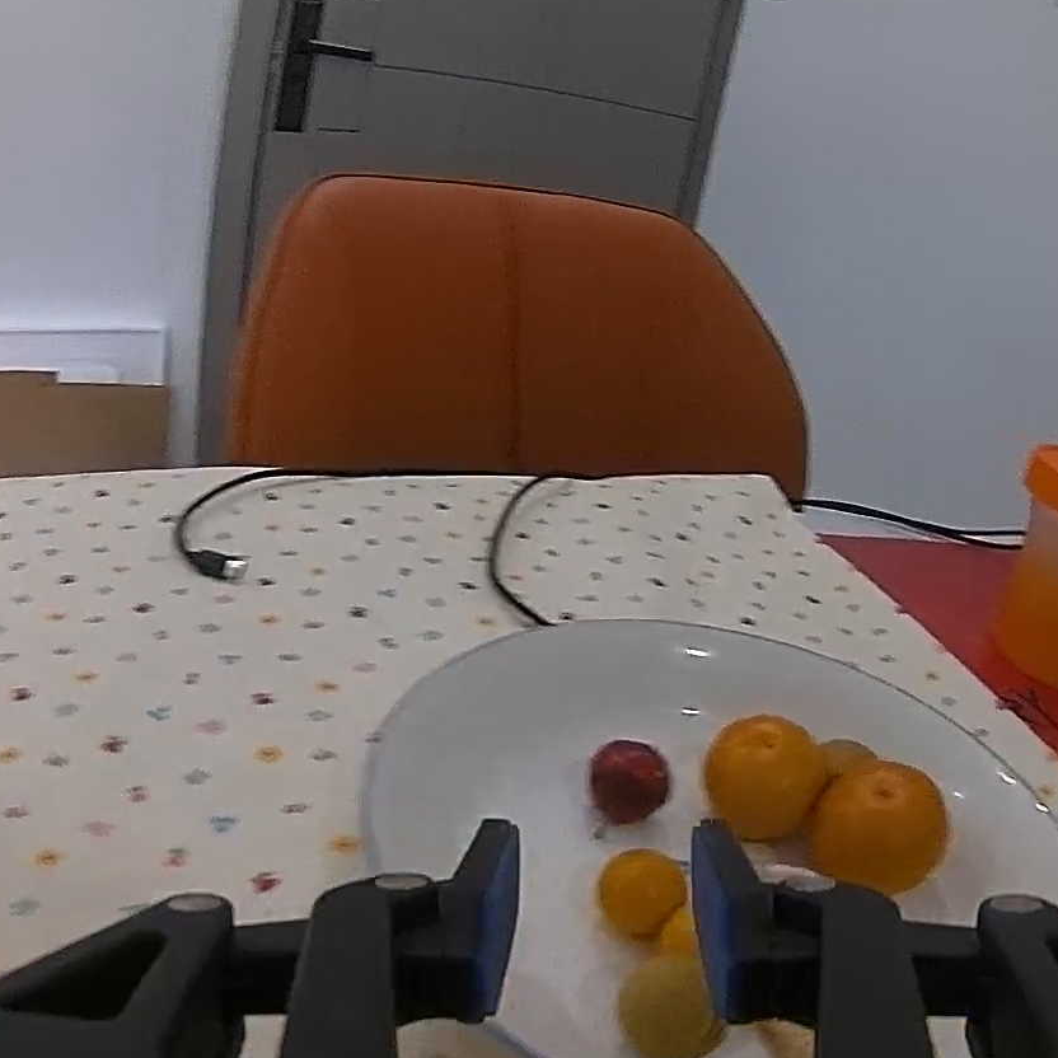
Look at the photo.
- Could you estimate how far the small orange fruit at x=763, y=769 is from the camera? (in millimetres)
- 283 millimetres
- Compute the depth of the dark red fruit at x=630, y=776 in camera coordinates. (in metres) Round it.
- 0.28 metres
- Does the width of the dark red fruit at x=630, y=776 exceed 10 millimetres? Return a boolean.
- true
